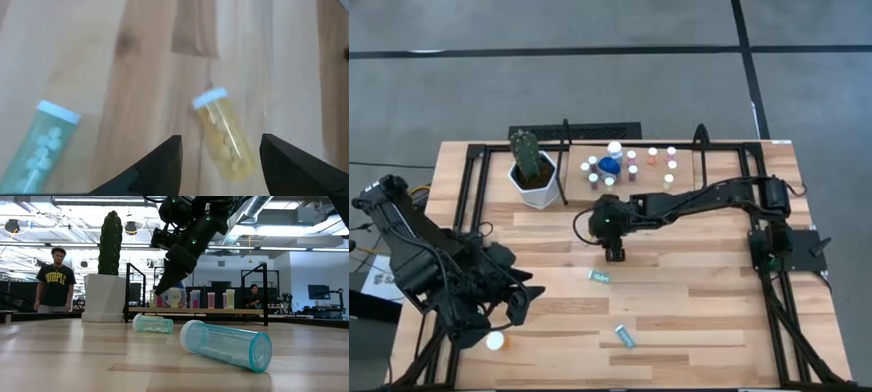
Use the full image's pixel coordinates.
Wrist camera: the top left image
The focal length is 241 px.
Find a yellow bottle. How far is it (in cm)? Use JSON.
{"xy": [223, 139], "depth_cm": 18.5}
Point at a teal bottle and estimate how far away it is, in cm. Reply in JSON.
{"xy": [37, 146], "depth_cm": 15.5}
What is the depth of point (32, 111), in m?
0.172
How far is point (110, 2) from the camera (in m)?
0.202
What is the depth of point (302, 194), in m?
0.070
